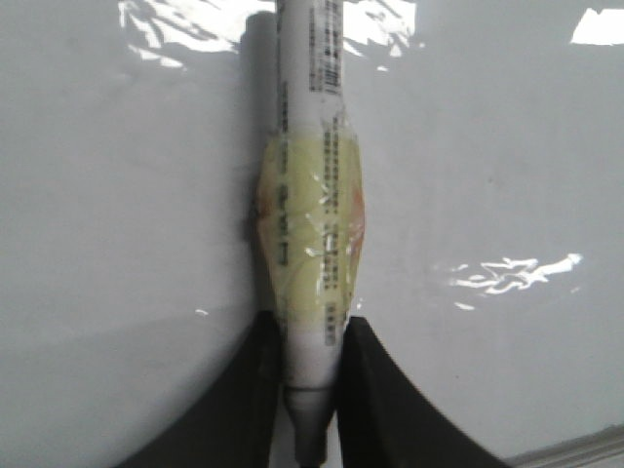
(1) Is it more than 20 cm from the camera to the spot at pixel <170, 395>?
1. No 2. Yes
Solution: 1
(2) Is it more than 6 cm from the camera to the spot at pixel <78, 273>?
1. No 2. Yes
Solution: 2
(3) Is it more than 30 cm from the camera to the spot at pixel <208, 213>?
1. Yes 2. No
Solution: 2
